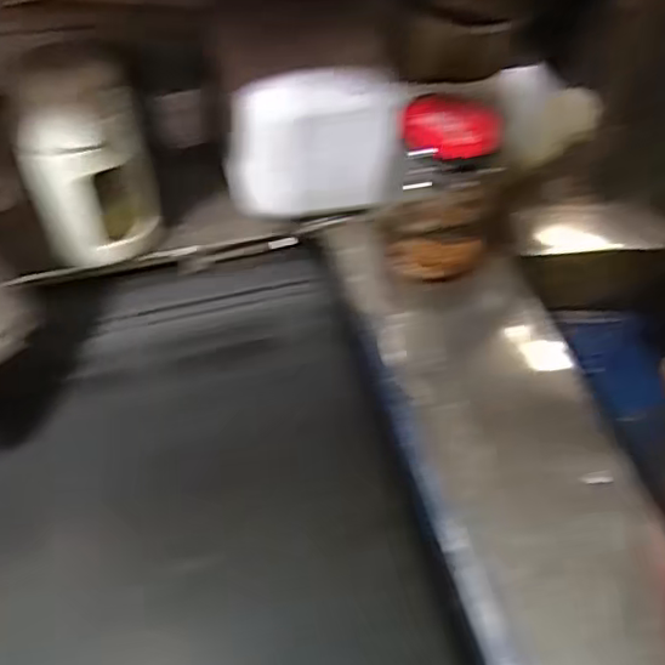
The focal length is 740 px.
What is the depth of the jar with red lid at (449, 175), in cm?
54.4
